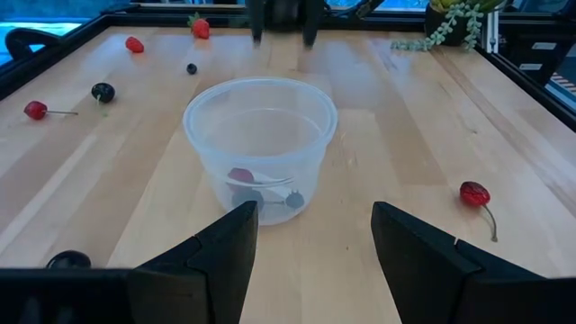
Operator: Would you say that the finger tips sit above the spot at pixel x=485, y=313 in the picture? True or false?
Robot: true
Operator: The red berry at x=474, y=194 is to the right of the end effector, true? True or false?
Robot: true
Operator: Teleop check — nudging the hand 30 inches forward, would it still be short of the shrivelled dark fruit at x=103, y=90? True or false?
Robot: false
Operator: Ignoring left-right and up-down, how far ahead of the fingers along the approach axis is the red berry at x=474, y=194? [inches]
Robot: 5.0 inches
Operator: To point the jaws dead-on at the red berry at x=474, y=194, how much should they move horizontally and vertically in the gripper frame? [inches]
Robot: 5.8 inches right / 2.1 inches down
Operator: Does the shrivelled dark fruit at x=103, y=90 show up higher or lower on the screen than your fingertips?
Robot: higher
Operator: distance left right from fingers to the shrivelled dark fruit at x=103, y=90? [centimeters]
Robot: 24.5 centimeters left
